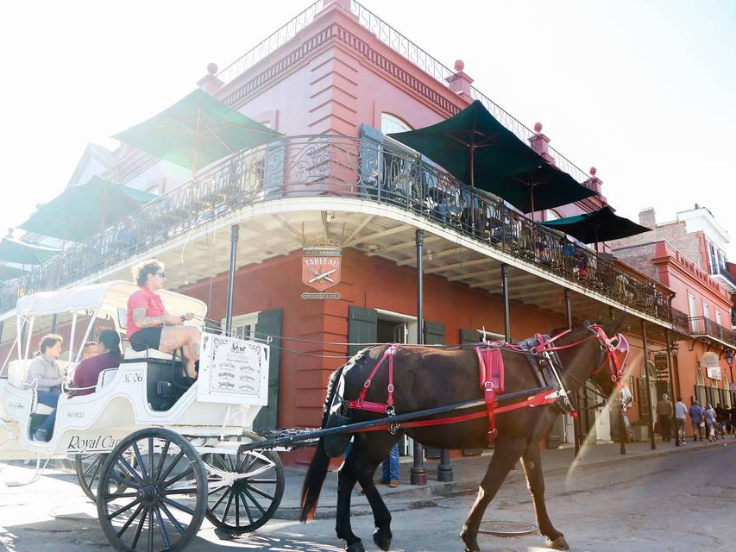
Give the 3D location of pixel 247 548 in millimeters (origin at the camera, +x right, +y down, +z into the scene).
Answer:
(-1015, 2289, 4659)

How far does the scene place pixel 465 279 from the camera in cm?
1321

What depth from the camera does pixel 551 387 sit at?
466 cm

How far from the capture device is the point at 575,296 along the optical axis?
14.8 metres

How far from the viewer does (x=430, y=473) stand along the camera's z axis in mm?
9596

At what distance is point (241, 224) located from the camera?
9.42 metres

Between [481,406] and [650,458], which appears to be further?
[650,458]

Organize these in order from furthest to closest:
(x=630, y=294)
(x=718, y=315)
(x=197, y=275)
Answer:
(x=718, y=315) → (x=630, y=294) → (x=197, y=275)

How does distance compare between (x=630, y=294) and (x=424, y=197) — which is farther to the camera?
(x=630, y=294)

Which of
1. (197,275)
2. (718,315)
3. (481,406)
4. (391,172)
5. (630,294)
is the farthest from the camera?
(718,315)

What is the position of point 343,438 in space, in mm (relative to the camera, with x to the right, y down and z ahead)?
(-196, 1321, 4491)

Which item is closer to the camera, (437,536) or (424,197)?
(437,536)

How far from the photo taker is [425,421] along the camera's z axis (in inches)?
180

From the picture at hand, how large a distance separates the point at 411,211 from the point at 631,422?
54.6 feet

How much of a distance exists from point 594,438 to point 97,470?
16.9m

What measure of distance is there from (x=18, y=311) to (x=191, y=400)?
8.95ft

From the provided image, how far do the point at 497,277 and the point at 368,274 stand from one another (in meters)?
3.57

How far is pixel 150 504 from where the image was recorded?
413cm

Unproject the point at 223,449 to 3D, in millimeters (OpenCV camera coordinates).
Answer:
(-1247, 1496, 4771)

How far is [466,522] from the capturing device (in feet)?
14.3

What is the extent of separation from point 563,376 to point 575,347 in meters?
0.35

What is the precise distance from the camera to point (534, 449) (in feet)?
15.4

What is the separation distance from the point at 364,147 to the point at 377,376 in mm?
5609
